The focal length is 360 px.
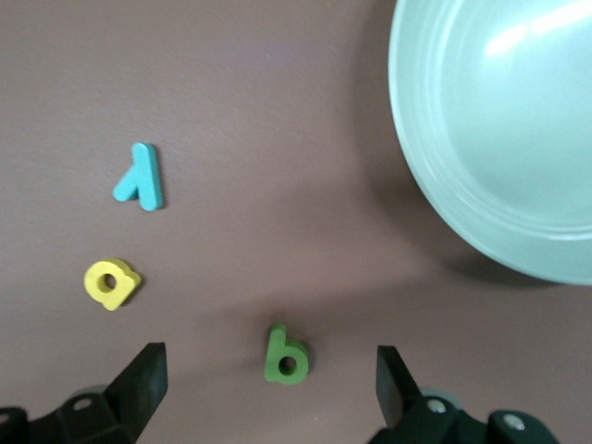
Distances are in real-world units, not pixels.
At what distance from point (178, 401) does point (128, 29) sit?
8.23 inches

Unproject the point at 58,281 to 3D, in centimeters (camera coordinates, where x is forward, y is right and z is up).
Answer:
(20.4, -13.8, -3.3)

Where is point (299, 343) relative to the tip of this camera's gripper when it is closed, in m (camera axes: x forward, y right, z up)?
(0.038, 0.011, -0.008)

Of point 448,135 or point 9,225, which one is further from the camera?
point 9,225

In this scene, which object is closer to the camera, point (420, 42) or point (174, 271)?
point (420, 42)

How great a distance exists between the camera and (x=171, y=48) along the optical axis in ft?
0.595

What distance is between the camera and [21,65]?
186 millimetres

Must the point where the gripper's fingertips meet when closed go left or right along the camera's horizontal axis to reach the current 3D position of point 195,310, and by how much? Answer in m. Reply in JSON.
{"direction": "left", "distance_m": 0.048}

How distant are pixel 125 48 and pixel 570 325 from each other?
27.9 cm

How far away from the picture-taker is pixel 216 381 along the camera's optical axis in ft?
0.687

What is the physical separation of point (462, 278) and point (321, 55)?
0.456 ft

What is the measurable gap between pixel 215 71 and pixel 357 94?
7.4 cm

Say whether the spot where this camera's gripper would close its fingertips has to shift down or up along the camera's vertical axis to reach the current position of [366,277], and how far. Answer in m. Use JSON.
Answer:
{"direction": "up", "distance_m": 0.030}

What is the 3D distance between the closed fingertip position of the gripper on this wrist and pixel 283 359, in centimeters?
4.8

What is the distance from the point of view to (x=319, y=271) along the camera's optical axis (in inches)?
7.73

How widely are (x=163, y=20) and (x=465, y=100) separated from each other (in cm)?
15.5

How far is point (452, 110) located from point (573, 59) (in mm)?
61

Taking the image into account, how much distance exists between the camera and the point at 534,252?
172 mm

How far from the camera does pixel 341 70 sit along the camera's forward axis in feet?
0.588

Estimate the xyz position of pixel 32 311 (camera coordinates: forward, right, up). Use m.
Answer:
(0.207, -0.155, -0.051)

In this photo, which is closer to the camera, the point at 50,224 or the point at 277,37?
the point at 277,37

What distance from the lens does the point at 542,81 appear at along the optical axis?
0.171 meters

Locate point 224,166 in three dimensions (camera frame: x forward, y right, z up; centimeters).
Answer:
(19.0, -3.9, 3.0)

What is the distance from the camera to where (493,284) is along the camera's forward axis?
193 mm

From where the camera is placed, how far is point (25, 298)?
20.6cm
